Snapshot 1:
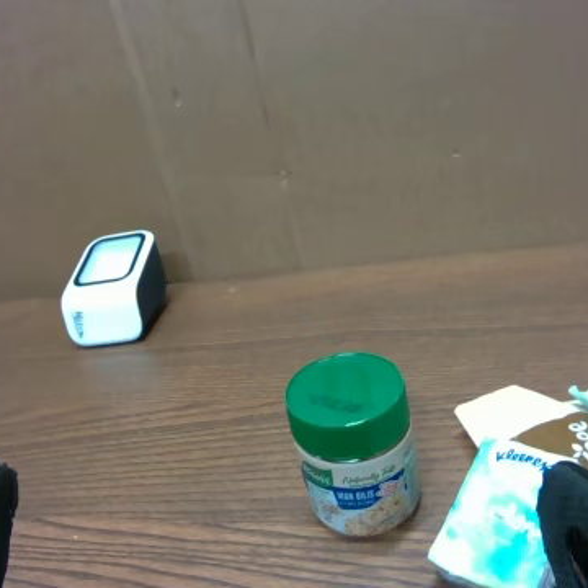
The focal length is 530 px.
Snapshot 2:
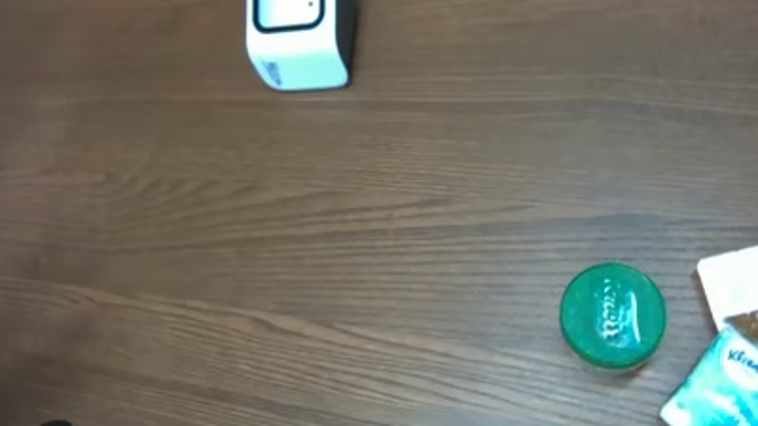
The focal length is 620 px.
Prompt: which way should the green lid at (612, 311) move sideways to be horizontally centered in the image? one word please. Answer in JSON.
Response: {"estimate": "left"}

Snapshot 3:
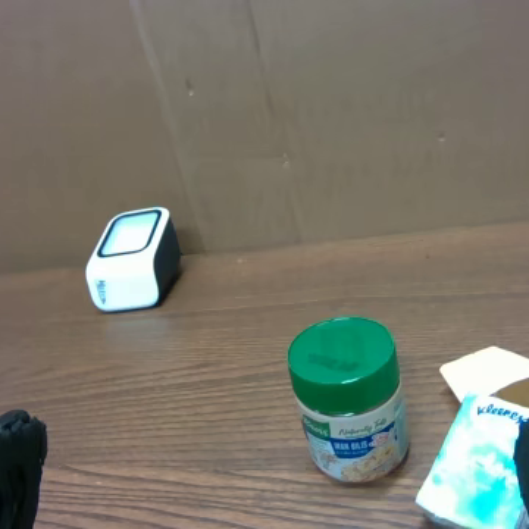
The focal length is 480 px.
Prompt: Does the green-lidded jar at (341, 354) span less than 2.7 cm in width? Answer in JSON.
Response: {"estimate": false}

